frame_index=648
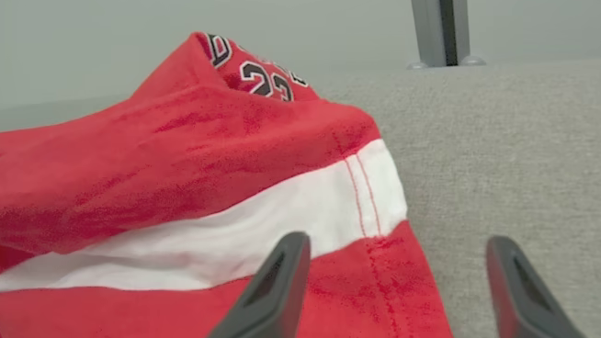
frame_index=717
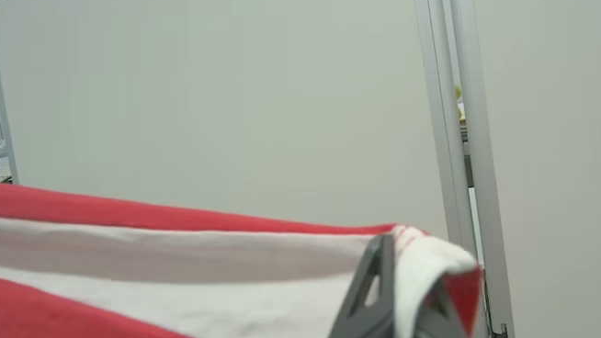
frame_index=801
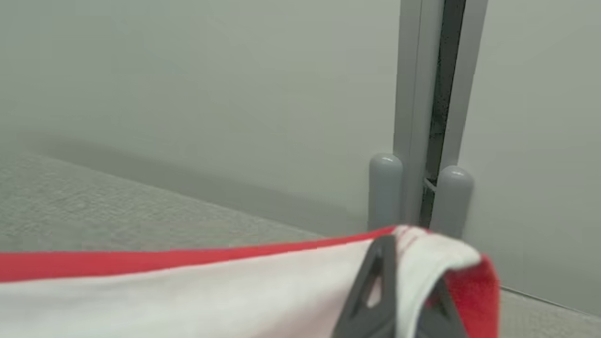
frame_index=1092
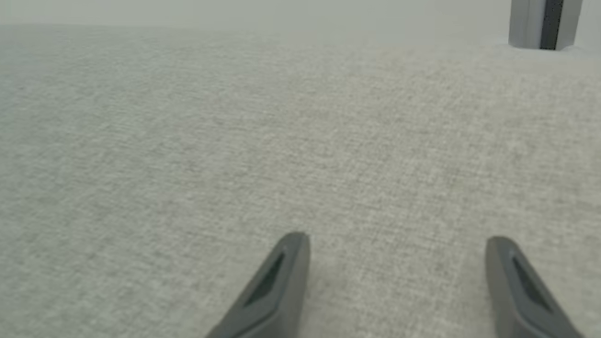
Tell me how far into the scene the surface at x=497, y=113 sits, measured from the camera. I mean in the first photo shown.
243 mm.
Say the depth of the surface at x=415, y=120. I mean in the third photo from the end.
652 mm.
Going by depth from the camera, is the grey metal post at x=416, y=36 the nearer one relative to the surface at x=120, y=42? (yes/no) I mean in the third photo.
Yes.
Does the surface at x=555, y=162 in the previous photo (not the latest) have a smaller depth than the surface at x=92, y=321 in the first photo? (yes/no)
No.
